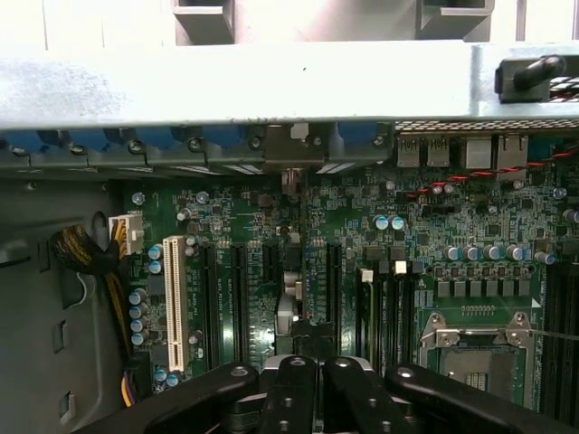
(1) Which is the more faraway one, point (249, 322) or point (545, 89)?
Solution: Point (249, 322) is the more distant one.
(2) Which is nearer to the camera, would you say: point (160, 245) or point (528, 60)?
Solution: Closer: point (528, 60)
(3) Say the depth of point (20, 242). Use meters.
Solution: I'd estimate 0.152 m.
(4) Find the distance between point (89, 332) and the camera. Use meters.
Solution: Depth: 0.202 m.
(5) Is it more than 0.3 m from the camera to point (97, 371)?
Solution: No
